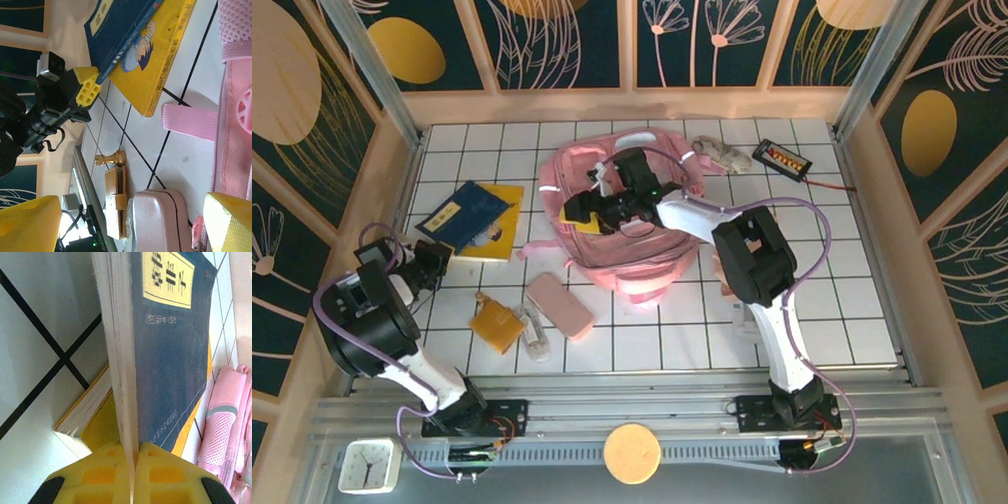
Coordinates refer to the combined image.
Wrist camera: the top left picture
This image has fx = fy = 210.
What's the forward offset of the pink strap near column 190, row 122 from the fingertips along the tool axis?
11cm
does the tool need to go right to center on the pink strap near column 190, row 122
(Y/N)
Y
